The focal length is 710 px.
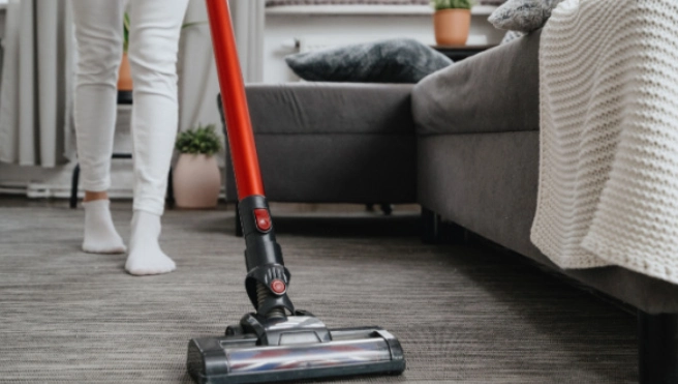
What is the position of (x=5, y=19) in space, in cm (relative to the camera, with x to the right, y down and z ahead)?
(-146, -76, 313)

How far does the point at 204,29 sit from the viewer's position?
312 centimetres

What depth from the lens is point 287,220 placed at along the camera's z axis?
7.52 ft

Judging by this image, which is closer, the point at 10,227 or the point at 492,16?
the point at 492,16

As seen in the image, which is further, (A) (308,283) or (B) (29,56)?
(B) (29,56)

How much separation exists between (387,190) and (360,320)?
956mm

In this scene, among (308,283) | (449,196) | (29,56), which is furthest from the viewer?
(29,56)

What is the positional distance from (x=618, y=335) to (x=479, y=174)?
44cm

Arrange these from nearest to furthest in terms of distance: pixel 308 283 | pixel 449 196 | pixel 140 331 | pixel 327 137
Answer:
pixel 140 331
pixel 308 283
pixel 449 196
pixel 327 137

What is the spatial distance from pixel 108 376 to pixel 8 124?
2645 millimetres

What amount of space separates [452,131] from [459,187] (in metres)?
0.13

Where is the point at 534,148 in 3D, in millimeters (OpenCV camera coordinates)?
(264, -58, 962)

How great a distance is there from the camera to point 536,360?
2.55ft

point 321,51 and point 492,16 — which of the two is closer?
point 492,16

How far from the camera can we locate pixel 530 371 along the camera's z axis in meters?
0.74

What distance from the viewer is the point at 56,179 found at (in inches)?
126

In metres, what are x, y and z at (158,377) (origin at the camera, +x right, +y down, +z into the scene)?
(-0.18, 0.19, 0.72)

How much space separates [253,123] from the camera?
189cm

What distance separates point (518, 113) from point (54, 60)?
97.5 inches

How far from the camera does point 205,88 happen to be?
312cm

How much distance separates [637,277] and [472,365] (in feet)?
0.65

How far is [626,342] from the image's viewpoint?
0.86 m

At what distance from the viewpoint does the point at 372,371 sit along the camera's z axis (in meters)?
0.68
